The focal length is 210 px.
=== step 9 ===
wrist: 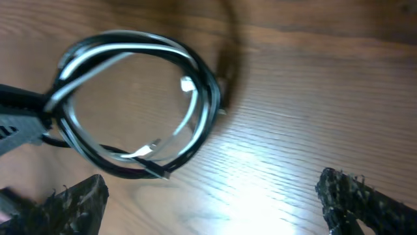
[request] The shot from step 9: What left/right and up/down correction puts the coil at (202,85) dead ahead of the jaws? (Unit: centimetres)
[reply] left 0, then up 2
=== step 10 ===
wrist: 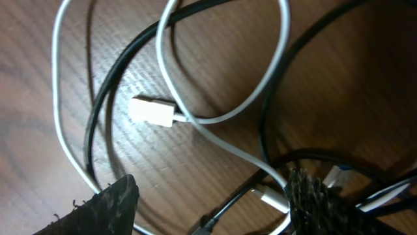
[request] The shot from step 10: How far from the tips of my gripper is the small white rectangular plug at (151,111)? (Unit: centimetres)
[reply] 6
